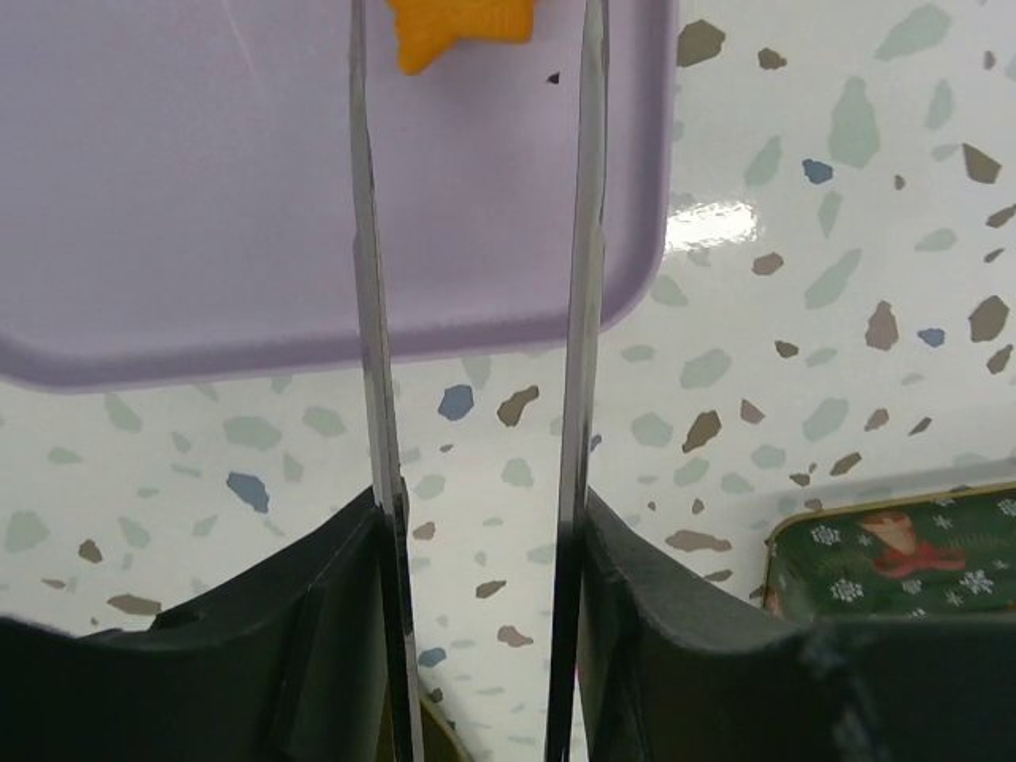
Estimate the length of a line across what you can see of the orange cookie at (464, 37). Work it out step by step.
Real size ≈ 3.3 cm
Opposite edges: (397, 37), (531, 37)
Apparent size = 531 - 397 = 134 px
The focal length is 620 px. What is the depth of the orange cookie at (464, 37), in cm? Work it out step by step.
Distance = focal length * real size / apparent size = 620 * 3.3 / 134 = 15.3 cm
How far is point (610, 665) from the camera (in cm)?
9.4
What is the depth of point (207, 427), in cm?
22.1
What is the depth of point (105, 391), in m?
0.20
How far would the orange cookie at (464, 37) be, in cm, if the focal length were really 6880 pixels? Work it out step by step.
Distance = focal length * real size / apparent size = 6880 * 3.3 / 134 = 169.4 cm
